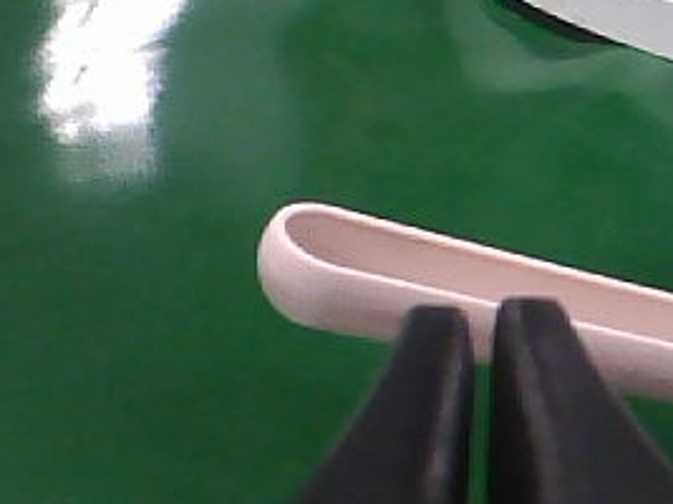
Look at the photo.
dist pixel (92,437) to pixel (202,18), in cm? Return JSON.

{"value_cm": 32.8}

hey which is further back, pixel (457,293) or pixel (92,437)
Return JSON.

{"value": "pixel (92,437)"}

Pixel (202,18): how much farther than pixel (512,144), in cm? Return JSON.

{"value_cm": 10.3}

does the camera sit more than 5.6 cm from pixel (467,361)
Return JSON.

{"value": true}

